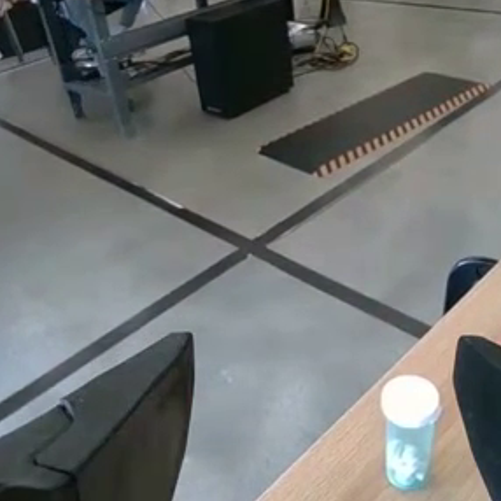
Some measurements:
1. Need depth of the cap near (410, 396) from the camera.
274 mm
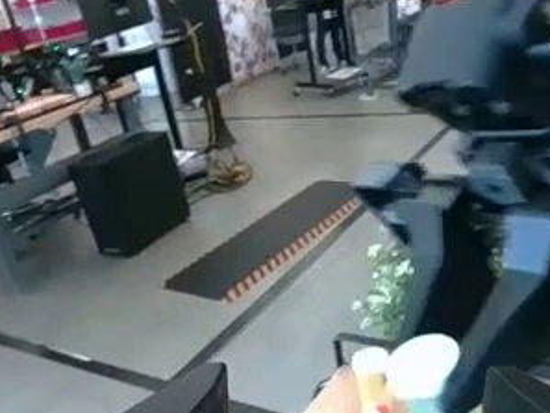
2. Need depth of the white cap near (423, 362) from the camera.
235 mm
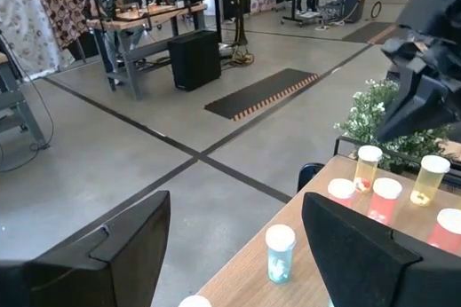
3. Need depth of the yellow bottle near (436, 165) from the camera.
340 mm
